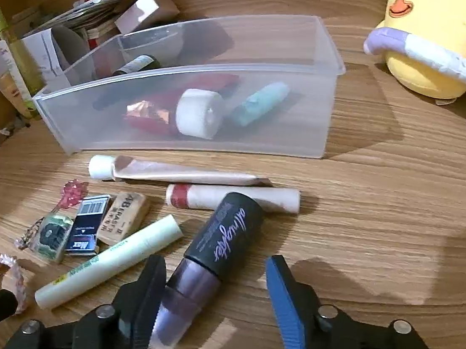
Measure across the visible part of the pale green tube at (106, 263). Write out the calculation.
Real size ≈ 1.6 cm
Opposite edges: (100, 252), (114, 276)
Apparent size = √((114 - 100)² + (276 - 252)²) = 28 px
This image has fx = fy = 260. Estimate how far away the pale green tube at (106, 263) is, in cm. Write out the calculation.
Depth = focal length · real size / apparent size = 260 · 1.6 / 28 = 14.9 cm
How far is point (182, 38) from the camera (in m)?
0.271
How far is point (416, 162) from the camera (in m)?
0.160
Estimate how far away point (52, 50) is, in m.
0.259
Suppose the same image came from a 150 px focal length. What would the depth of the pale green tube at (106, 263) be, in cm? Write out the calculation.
Depth = focal length · real size / apparent size = 150 · 1.6 / 28 = 8.6 cm
